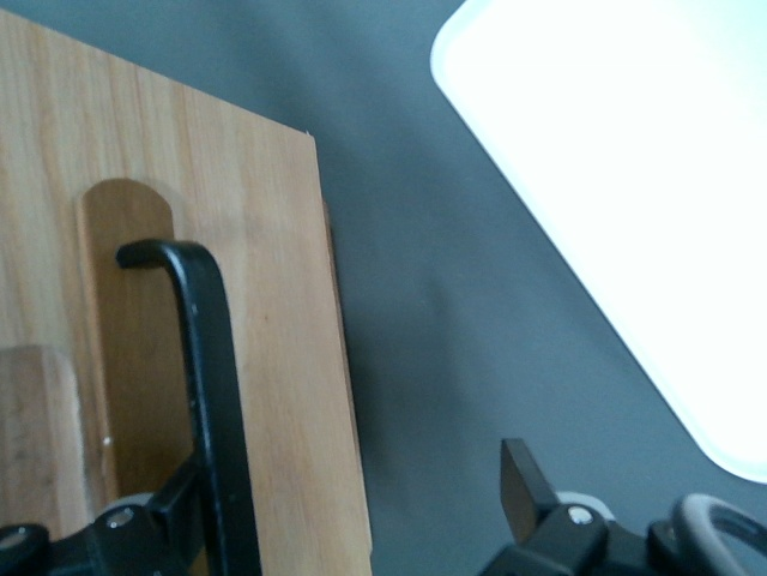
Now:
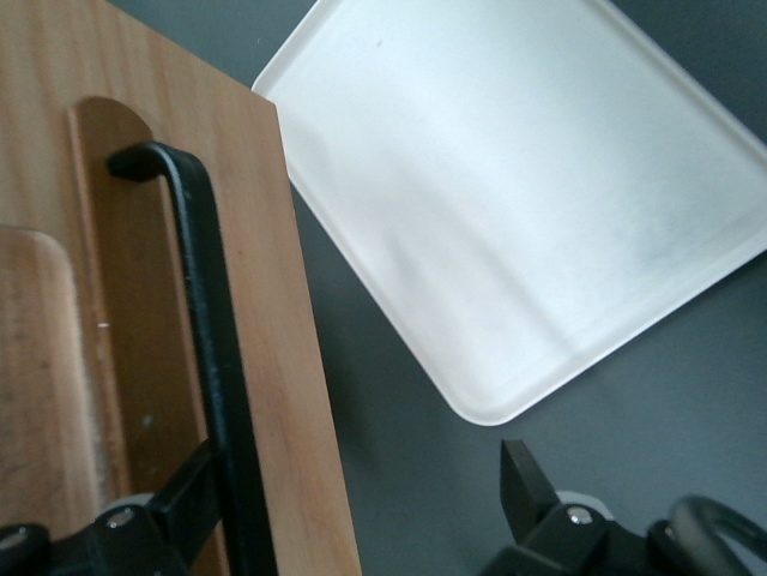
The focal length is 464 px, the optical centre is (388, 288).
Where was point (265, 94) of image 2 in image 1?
[458, 37]
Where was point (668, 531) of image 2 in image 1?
on the gripper
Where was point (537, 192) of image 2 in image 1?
out of view
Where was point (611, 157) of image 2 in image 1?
out of view
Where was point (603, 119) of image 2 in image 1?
out of view
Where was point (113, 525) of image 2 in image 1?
on the gripper
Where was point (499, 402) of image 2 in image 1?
out of view
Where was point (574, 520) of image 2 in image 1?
on the gripper
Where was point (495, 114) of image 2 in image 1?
out of view
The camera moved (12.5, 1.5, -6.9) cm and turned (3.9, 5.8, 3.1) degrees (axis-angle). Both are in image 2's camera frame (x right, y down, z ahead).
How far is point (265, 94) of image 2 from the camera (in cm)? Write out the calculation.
Same point in image 1: (458, 37)
Lens distortion: small
With the camera's turn undone = (458, 37) rotated by (-3.9, -5.8, -3.1) degrees = (397, 76)
Disparity in x = 397 − 265 = 132 px
Pixels from centre = 397 − 388 = 9 px
Depth = (focal length × move right − pixels from centre × move ahead) ÷ disparity = (464 × 12.5 − 9 × (-6.9)) ÷ 132 = (5800 − (-62.1)) ÷ 132 = 5862.1 ÷ 132 = 44.4 cm
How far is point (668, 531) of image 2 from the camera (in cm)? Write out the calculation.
Same point in image 1: it moves with the camera, so can't triangulate
Depth by eye ≈ 8.9 cm
